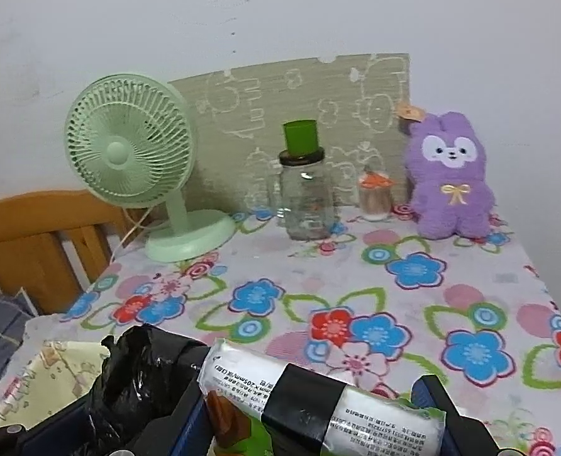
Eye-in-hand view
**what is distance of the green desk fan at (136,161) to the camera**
526 mm

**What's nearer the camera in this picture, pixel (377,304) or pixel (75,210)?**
pixel (377,304)

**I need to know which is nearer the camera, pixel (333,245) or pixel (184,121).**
pixel (184,121)

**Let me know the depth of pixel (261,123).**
706 mm

